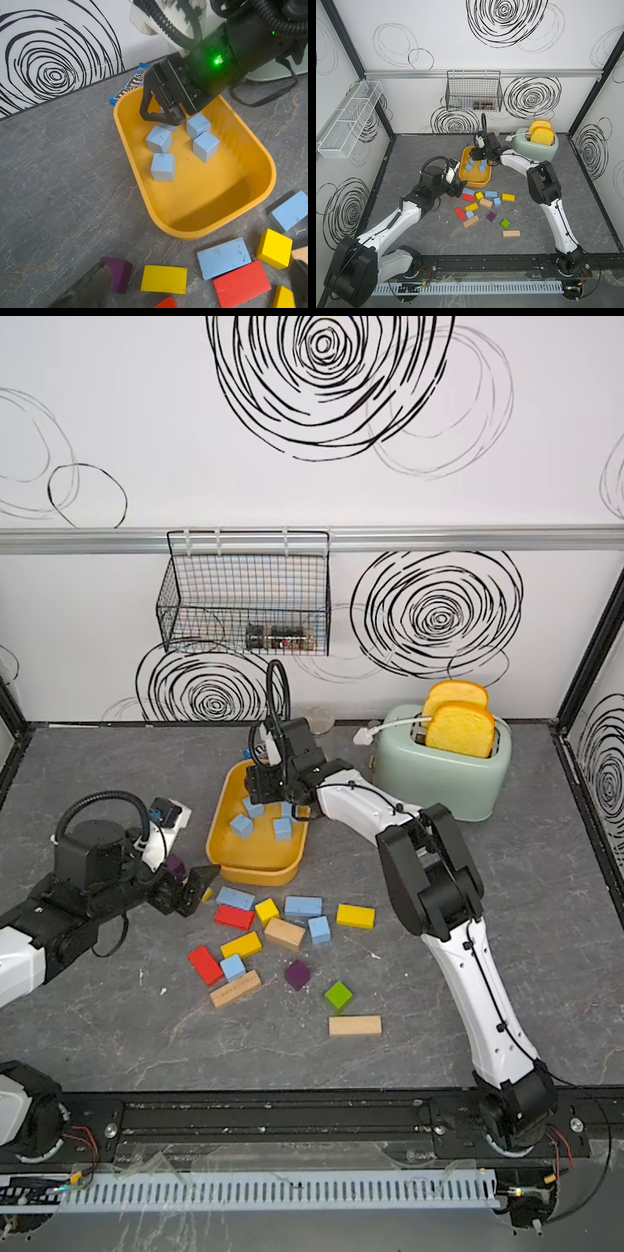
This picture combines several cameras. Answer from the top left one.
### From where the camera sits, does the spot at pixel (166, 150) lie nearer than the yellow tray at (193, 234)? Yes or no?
No.

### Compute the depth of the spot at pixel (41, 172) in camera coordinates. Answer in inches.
About 14.1 in.

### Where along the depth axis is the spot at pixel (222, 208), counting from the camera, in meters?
About 0.260 m.

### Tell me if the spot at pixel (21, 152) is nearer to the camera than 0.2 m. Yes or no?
No.

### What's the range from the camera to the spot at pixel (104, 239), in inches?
About 10.9 in.

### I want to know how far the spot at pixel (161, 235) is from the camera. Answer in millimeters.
About 262 mm.

